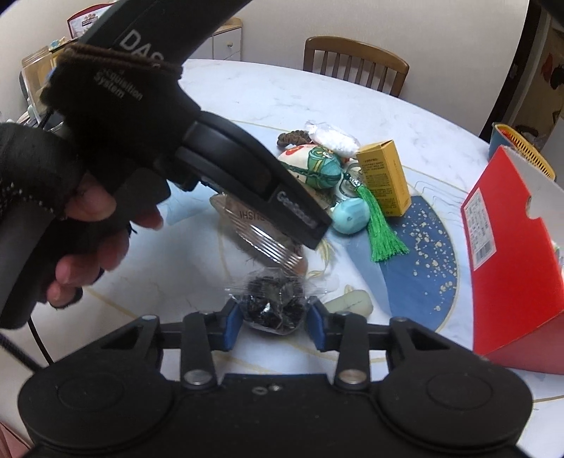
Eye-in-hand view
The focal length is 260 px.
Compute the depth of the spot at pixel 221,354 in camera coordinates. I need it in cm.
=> 17.0 cm, roughly.
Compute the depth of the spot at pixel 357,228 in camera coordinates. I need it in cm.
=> 23.4 cm, roughly.
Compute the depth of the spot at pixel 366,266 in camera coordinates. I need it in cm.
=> 22.5 cm, roughly.
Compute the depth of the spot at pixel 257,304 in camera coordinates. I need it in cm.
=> 13.2 cm, roughly.
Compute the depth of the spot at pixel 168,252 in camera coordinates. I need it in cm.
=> 21.5 cm, roughly.
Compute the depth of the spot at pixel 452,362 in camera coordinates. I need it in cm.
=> 5.4 cm, roughly.
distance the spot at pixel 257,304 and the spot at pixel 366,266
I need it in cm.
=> It comes to 12.9 cm.
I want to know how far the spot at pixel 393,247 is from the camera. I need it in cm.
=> I'd estimate 23.0 cm.
